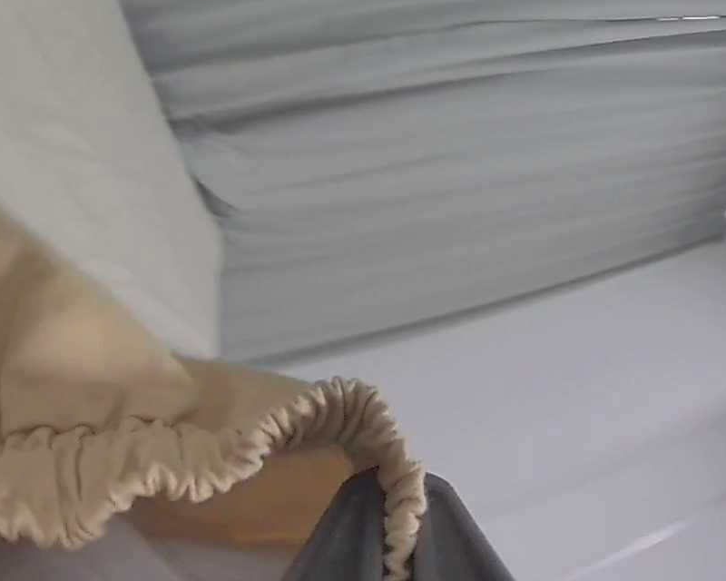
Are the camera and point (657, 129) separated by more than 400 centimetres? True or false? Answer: False
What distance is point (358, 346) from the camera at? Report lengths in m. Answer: 2.121 metres, roughly.
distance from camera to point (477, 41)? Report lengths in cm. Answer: About 116.7 centimetres.
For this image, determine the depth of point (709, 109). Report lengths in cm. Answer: Estimated at 151.5 centimetres.
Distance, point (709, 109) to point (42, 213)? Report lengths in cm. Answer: Around 215.2 centimetres, point to point.
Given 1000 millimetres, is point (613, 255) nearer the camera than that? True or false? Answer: False
